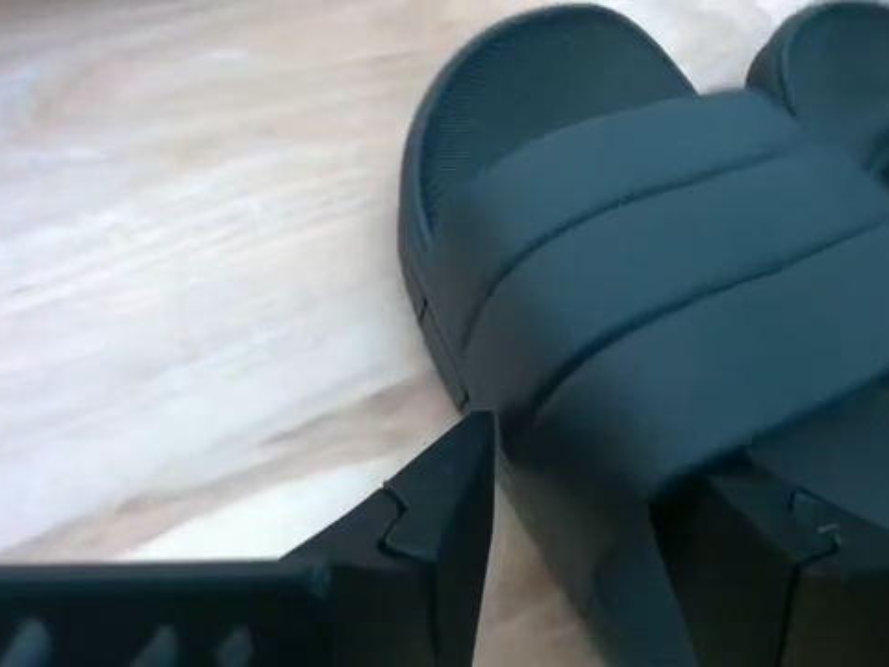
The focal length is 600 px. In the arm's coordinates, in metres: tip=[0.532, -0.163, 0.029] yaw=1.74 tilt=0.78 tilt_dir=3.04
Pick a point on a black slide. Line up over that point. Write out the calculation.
Black slide: at (663, 315)
Going straight down, the gripper lands at: (575, 443)
Offset right in the image ≈ 0.007 m
Offset up in the image ≈ 0.016 m
Image right, in the arm's axes = (cos(yaw), sin(yaw)) = (cos(1.74), sin(1.74)) = (-0.168, 0.986)
Image up, in the arm's axes = (-sin(yaw), cos(yaw)) = (-0.986, -0.168)
Move = offset right * image right + offset up * image up = 0.007 * (-0.168, 0.986) + 0.016 * (-0.986, -0.168) = (-0.017, 0.004) m
New position = tip + move = (0.532, -0.163) + (-0.017, 0.004) = (0.515, -0.159) m
Length of the move = sqrt((-0.017)^2 + 0.004^2) = 0.017 m
Already lined up (within 0.02 m)? 0.017 < 0.02, so yes
